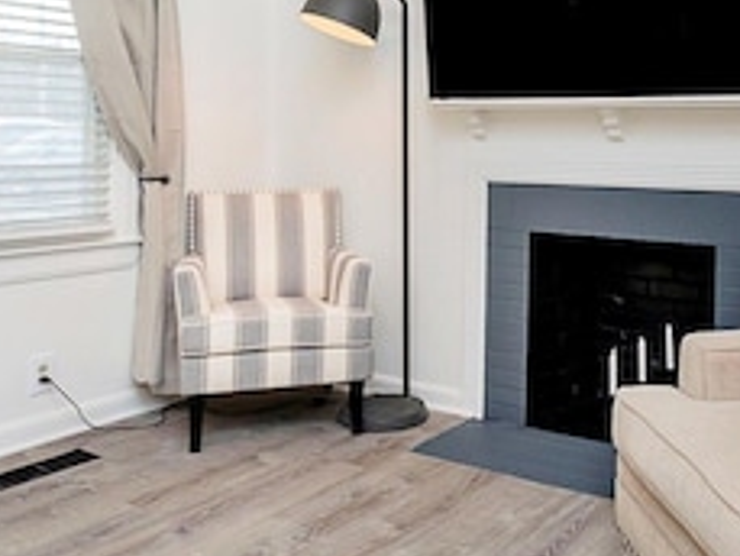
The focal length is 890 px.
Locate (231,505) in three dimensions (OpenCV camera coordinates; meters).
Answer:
(-0.38, 0.67, 2.95)

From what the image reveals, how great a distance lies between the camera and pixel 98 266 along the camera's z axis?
3761 millimetres

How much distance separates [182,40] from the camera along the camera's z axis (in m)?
3.88

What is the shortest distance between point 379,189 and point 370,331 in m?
0.71

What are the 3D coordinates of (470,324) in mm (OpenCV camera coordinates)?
(431, 176, 3643)

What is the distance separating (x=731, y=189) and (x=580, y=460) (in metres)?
1.09

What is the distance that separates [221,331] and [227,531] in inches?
30.7

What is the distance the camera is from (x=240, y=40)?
4065 mm

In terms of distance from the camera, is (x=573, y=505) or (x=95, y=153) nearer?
(x=573, y=505)

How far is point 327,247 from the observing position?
3.82 metres

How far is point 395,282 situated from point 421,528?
1365 mm

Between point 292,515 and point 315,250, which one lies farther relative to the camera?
point 315,250

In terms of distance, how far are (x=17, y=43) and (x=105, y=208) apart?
70 centimetres

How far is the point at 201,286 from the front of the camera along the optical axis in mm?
3415

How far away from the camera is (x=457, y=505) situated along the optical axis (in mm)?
2826

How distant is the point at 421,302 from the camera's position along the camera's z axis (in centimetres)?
380

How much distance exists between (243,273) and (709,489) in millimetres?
2316

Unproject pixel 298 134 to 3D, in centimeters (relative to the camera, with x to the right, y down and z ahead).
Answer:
(-29, -68, 415)

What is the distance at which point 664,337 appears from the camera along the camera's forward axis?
3152mm

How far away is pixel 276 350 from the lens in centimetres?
338
